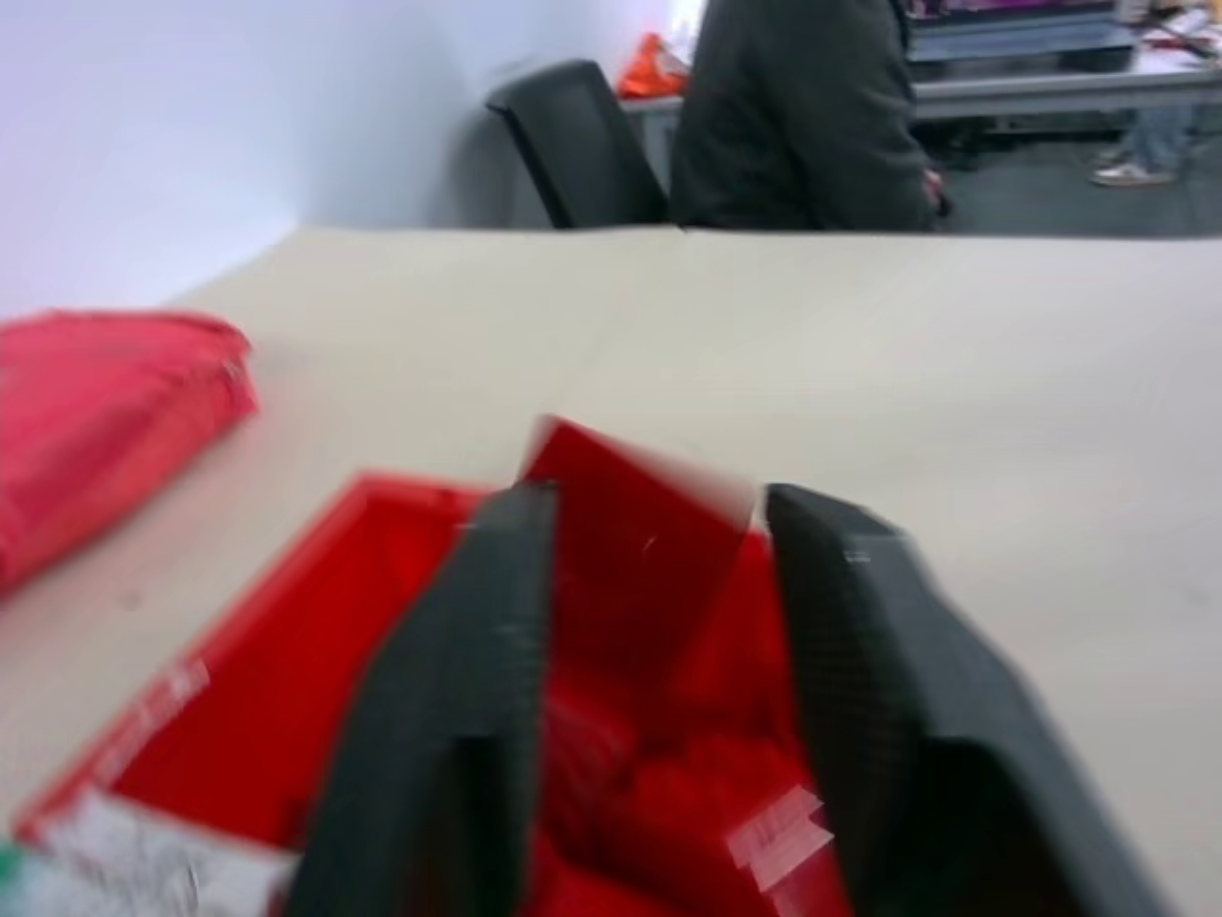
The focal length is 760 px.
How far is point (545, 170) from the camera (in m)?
0.99
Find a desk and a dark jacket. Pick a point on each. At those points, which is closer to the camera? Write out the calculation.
Desk: pixel (1068, 85), depth ~ 102.9 cm
Dark jacket: pixel (802, 113), depth ~ 80.8 cm
Comparison: 80.8 < 102.9
Closer to the camera: dark jacket
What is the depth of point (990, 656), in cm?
6.3
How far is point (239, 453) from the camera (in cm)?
45.0
